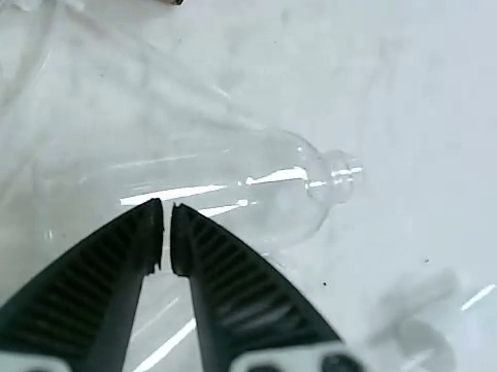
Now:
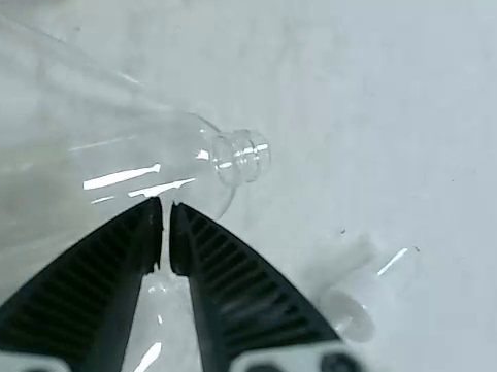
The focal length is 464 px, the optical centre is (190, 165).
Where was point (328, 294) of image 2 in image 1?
[408, 322]
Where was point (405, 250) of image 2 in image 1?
[493, 287]
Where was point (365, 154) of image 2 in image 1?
[455, 183]
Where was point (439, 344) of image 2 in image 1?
out of view
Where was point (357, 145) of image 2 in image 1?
[447, 174]
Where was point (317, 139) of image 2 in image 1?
[405, 164]
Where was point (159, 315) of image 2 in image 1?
hidden
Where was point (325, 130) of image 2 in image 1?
[414, 155]
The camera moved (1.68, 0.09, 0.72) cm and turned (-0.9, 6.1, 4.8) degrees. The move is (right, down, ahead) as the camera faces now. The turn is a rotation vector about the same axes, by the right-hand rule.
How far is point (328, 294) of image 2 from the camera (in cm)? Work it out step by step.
Same point in image 1: (408, 322)
Lens distortion: small
Without the rotation = (408, 322) rotated by (0.9, -6.1, -4.8) degrees = (361, 291)
Parallax in x = 361 - 328 = 33 px
Pixels from centre = 361 - 190 = 171 px
Depth = (focal length * move right - pixels from centre * move ahead) / parallax = (464 * 1.68 - 171 * 0.72) / 33 = (779.52 - 123.12) / 33 = 656.4 / 33 = 19.9 cm
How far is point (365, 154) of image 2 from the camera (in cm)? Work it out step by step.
Same point in image 1: (455, 183)
Lens distortion: small
Without the rotation = (455, 183) rotated by (0.9, -6.1, -4.8) degrees = (393, 156)
Parallax in x = 393 - 365 = 28 px
Pixels from centre = 393 - 190 = 203 px
Depth = (focal length * move right - pixels from centre * move ahead) / parallax = (464 * 1.68 - 203 * 0.72) / 28 = (779.52 - 146.16) / 28 = 633.36 / 28 = 22.6 cm
